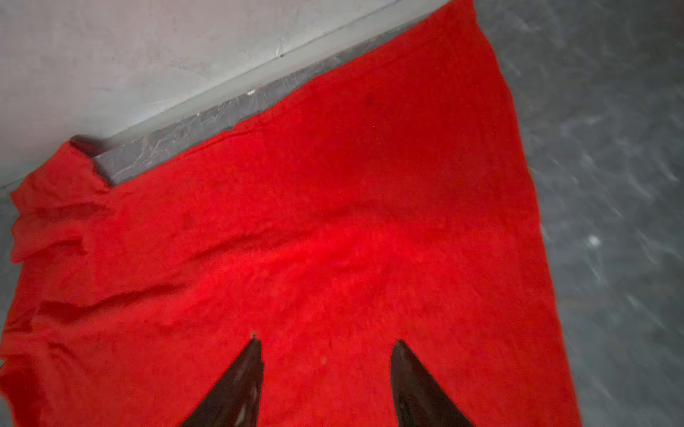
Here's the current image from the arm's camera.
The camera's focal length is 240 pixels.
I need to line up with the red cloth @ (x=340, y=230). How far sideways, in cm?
right by 1.1 cm
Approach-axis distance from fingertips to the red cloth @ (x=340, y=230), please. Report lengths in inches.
roughly 3.8 in
